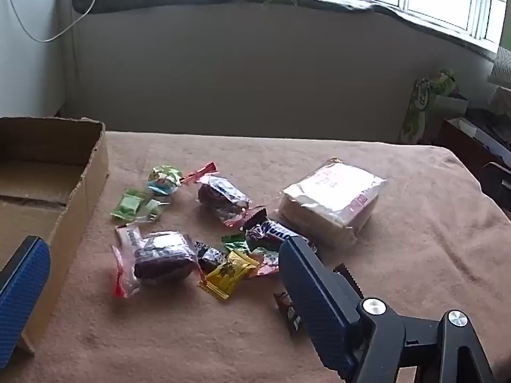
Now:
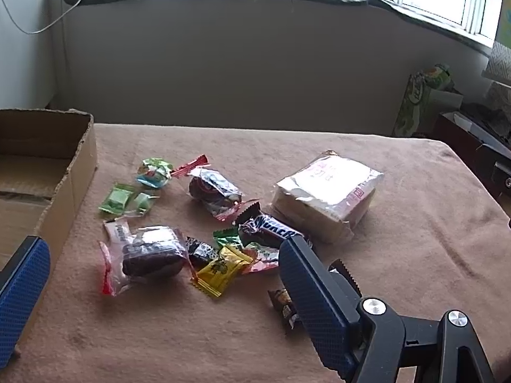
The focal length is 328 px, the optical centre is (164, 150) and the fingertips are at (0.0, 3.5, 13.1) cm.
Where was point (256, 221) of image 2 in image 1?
[262, 227]
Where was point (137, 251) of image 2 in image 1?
[148, 255]
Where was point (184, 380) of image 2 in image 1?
[192, 378]
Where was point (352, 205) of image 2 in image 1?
[356, 211]
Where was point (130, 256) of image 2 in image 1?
[141, 260]
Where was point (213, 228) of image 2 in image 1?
[221, 233]
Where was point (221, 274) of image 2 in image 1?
[228, 277]
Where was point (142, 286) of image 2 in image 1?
[152, 288]
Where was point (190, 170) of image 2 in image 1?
[199, 177]
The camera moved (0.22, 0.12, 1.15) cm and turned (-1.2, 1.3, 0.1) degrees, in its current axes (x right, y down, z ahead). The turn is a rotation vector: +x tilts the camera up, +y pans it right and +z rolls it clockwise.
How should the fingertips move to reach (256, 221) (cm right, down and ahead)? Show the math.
Same point in image 1: (262, 227)
Lens distortion: small
Corrected for the turn = (262, 227) rotated by (1.2, -1.3, -0.1) degrees = (254, 219)
Disparity in x = 254 - 256 = -2 px, too small to triangulate
Depth ≈ 29.7 cm
Right of the camera ≈ 8.7 cm
Down from the camera ≈ 6.7 cm
Offset = (right, down, depth) - fingertips = (8.7, 6.7, 29.7) - (0.0, 3.5, 13.1) = (8.7, 3.2, 16.6) cm
Between the fingers? no
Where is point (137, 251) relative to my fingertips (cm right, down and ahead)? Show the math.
Same point in image 1: (148, 255)
Lens distortion: small
Corrected for the turn = (148, 255) rotated by (1.2, -1.3, -0.1) degrees = (141, 248)
Disparity in x = 141 - 137 = 4 px, too small to triangulate
Depth ≈ 24.2 cm
Right of the camera ≈ -2.1 cm
Down from the camera ≈ 7.8 cm
Offset = (right, down, depth) - fingertips = (-2.1, 7.8, 24.2) - (0.0, 3.5, 13.1) = (-2.1, 4.3, 11.1) cm
Between the fingers? no
